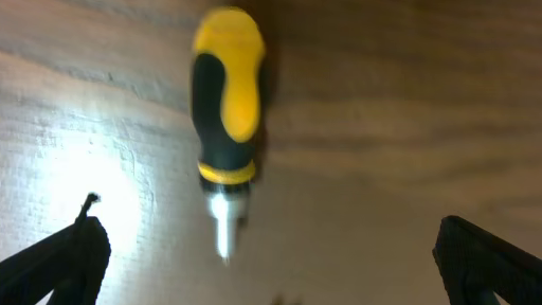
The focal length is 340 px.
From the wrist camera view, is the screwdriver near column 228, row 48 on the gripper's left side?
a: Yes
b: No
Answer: a
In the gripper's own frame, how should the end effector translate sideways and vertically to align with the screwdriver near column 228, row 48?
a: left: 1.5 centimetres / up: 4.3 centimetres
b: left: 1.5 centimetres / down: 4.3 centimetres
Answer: a
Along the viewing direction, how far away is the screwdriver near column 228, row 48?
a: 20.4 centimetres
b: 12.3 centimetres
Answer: b
